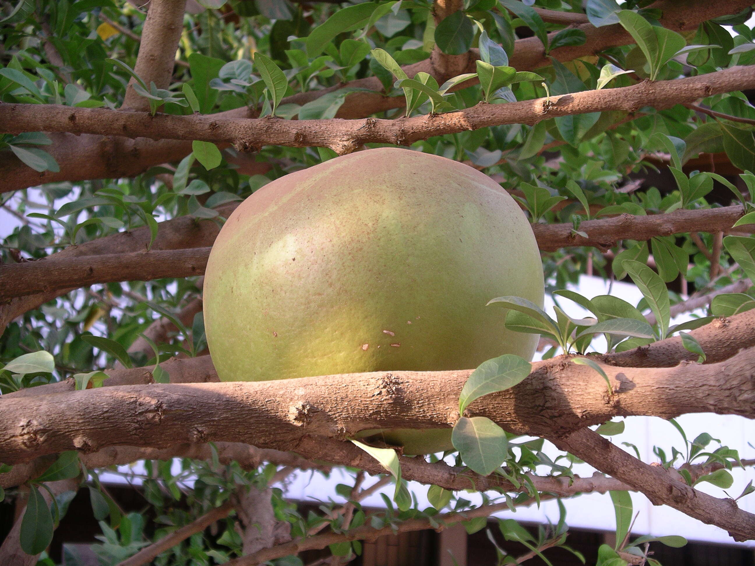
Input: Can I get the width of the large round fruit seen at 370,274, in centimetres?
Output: 22.0
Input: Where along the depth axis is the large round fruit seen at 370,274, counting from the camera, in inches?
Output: 25.4
